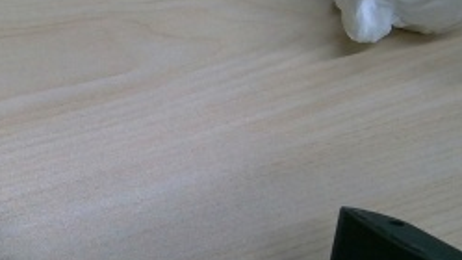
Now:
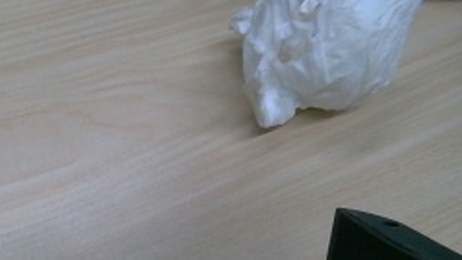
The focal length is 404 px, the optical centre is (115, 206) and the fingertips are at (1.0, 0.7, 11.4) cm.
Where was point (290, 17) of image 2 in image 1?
out of view
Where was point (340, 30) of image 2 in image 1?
out of view
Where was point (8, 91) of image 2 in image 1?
out of view
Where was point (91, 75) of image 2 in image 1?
out of view
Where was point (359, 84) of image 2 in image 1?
out of view
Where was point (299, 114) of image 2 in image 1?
[394, 33]
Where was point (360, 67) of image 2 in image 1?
out of view
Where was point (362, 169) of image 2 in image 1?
out of view
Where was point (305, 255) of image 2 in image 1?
[403, 184]
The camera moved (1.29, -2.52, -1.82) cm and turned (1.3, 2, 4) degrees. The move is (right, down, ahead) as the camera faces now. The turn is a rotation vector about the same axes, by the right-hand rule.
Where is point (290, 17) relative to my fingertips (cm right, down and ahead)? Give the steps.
In image 1: out of view, so can't triangulate
Depth: about 13.3 cm
Right of the camera = (x - centre x) * depth / focal length = (290 - 115) * 13.3 / 404 = 5.8 cm
Down from the camera = (y - centre y) * depth / focal length = (17 - 206) * 13.3 / 404 = -6.2 cm
Offset = (right, down, depth) - fingertips = (5.8, -6.2, 13.3) - (1.0, 0.7, 11.4) = (4.8, -6.9, 1.9) cm
Would closing now pinch that exact spot? no
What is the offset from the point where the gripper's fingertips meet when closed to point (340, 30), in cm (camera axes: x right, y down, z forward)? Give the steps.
In image 1: out of view, so can't triangulate
Depth: about 12.8 cm
Right of the camera = (x - centre x) * depth / focal length = (340 - 115) * 12.8 / 404 = 7.1 cm
Down from the camera = (y - centre y) * depth / focal length = (30 - 206) * 12.8 / 404 = -5.6 cm
Offset = (right, down, depth) - fingertips = (7.1, -5.6, 12.8) - (1.0, 0.7, 11.4) = (6.1, -6.3, 1.4) cm
Would closing now pinch that exact spot? no
